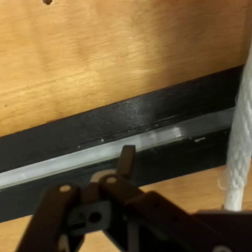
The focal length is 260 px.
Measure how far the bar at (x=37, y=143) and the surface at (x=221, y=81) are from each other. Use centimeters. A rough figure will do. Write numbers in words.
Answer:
fifteen centimetres
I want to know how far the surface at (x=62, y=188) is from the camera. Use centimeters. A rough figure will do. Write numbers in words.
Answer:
eleven centimetres
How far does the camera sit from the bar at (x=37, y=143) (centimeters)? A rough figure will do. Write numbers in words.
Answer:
twenty-one centimetres
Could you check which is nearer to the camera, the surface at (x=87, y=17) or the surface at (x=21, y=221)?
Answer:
the surface at (x=87, y=17)
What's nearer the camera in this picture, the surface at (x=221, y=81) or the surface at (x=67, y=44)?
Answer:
the surface at (x=221, y=81)
